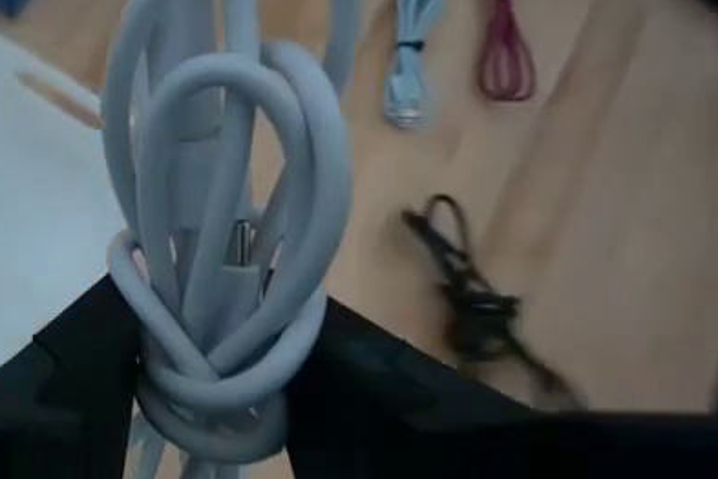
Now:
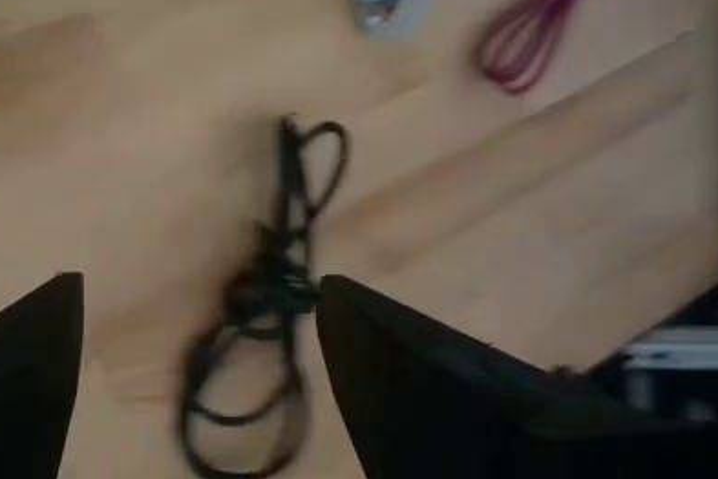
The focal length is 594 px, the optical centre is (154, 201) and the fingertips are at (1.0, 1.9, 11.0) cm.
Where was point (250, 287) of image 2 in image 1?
[464, 330]
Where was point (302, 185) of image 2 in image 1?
[446, 244]
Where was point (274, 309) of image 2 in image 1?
[490, 334]
